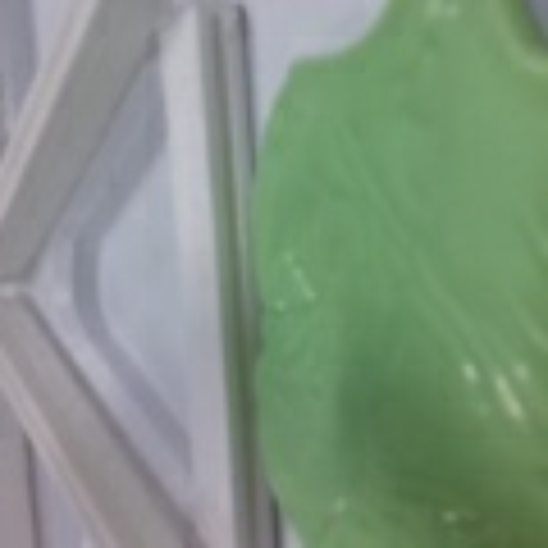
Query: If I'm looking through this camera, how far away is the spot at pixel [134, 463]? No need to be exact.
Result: 13 centimeters
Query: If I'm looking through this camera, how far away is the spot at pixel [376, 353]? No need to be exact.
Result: 7 centimeters
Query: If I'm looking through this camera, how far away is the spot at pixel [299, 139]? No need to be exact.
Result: 8 centimeters
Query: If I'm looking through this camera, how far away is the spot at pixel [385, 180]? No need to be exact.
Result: 7 centimeters
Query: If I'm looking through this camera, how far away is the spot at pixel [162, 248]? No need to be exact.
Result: 12 centimeters
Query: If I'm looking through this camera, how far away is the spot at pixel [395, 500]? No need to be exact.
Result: 7 centimeters
